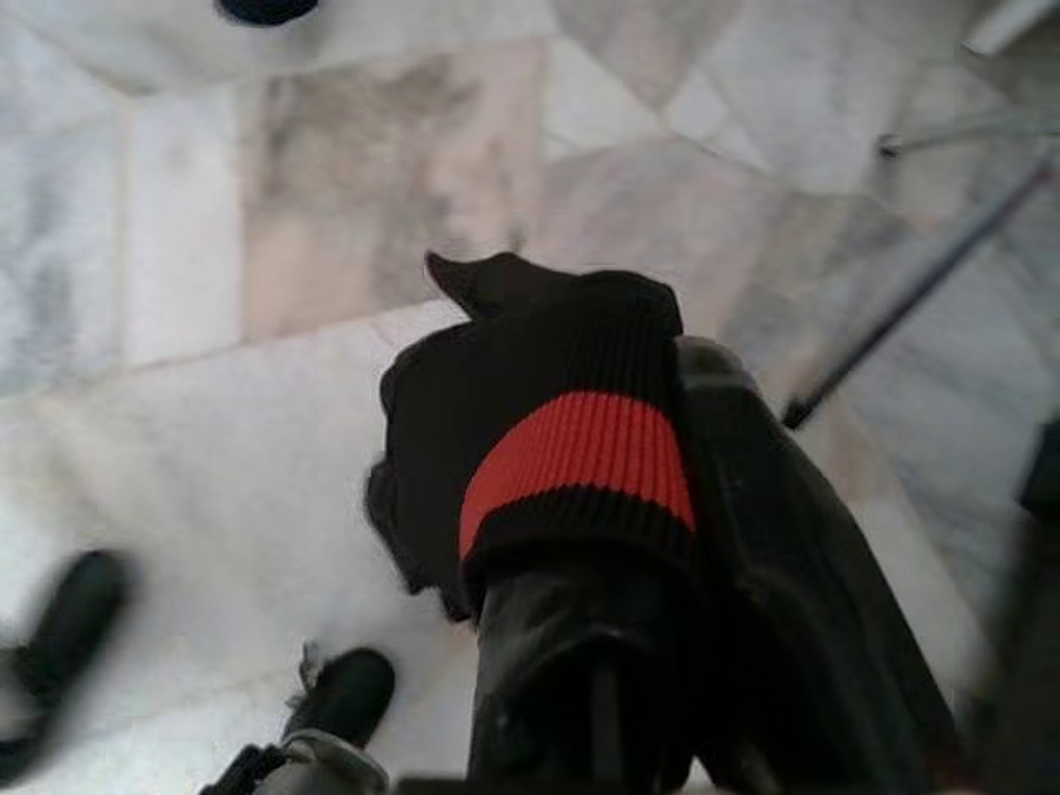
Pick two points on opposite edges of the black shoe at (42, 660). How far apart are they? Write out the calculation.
Physical size ~ 5.6 cm
Edge pixels: (20, 647), (79, 682)
Size in the image = sqrt((79 - 20)**2 + (682 - 647)**2) = 69 px
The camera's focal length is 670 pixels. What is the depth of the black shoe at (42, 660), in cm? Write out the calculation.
Distance = focal length * physical size / size in the image = 670 * 5.6 / 69 = 54.4 cm
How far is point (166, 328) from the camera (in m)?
0.670
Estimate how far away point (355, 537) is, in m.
0.647
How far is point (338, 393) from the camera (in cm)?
67.8
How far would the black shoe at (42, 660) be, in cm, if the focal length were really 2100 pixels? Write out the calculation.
Distance = focal length * physical size / size in the image = 2100 * 5.6 / 69 = 170.4 cm
